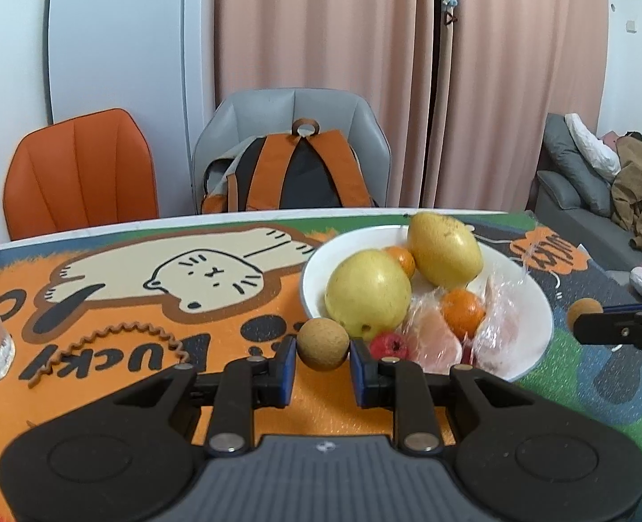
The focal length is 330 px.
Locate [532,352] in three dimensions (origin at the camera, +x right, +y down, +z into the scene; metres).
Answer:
(0.147, 0.063, 0.191)

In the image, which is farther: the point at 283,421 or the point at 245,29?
the point at 245,29

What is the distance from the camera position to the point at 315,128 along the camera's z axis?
69.7 centimetres

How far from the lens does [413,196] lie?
162.7 cm

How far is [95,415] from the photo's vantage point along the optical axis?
0.059 meters

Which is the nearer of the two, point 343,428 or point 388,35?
point 343,428

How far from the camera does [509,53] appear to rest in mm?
1288

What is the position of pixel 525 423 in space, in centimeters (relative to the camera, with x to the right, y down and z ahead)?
(4.6, 3.6, 5.8)

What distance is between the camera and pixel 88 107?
0.761 m

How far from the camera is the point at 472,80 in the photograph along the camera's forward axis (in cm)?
134.0

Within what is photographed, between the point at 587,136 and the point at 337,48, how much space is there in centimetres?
159.7

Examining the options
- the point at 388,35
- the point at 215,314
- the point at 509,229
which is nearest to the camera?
the point at 215,314

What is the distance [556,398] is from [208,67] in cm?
133.9

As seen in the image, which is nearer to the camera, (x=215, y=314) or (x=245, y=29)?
(x=215, y=314)

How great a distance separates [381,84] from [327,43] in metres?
0.310

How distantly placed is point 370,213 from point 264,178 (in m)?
0.291

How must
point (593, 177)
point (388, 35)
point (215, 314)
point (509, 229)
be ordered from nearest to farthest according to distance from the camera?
point (215, 314), point (509, 229), point (388, 35), point (593, 177)

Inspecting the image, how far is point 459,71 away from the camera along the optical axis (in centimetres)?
130.4

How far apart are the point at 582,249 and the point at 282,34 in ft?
5.882

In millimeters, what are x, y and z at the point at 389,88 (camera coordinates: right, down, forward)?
(316, -798, 1371)

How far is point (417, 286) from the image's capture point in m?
0.299

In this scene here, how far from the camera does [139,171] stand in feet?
2.617

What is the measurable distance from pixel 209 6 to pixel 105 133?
0.630m
